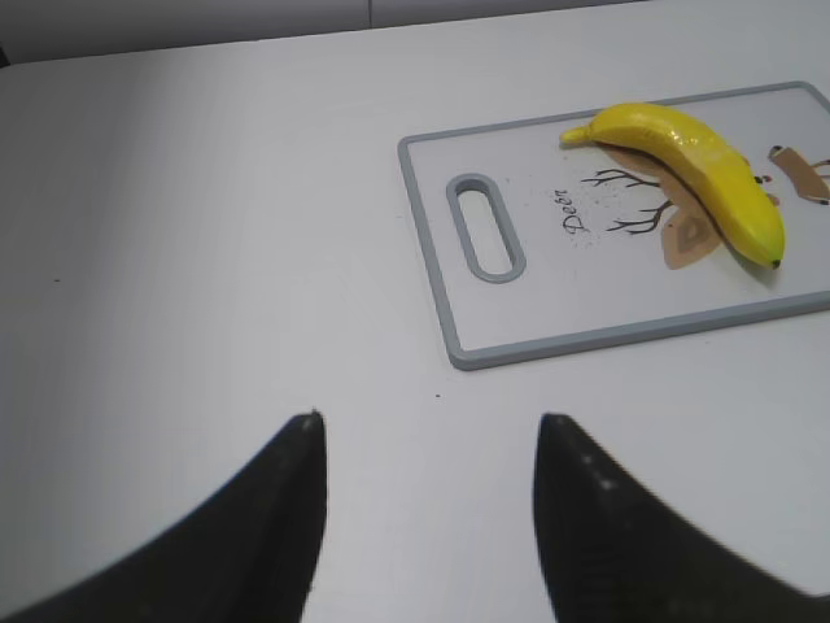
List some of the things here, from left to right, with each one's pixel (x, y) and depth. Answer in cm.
- white cutting board: [584, 284]; 42.5 cm
- yellow banana: [721, 177]; 44.3 cm

